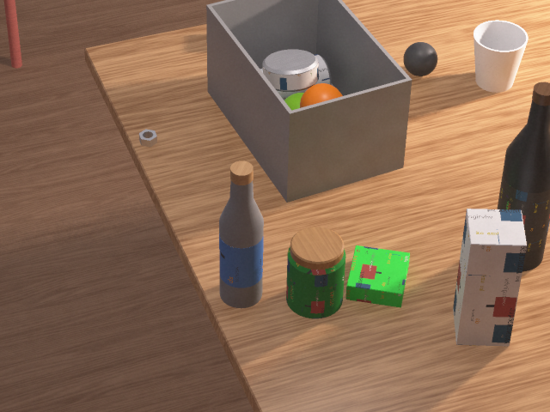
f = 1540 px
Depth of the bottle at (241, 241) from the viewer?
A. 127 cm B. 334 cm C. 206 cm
C
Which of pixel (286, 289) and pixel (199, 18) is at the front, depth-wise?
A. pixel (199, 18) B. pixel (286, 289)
B
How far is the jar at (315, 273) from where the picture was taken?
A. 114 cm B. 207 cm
B
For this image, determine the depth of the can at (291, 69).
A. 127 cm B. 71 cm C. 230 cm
C
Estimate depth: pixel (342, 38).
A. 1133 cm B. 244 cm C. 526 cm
B
